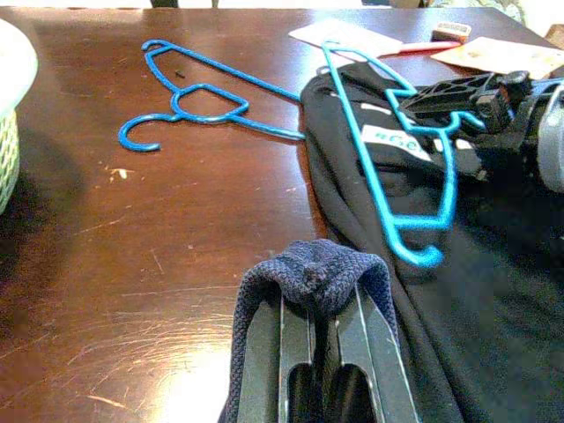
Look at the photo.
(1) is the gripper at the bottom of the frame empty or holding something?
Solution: It's holding a piece of dark blue fabric.
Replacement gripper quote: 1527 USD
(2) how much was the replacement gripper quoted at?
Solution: 1527 USD
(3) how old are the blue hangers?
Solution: can't tell from the photo
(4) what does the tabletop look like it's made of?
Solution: It looks like dark, polished wood.
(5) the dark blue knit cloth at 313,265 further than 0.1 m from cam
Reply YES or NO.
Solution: NO
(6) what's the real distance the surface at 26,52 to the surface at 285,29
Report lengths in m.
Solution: 0.396 m
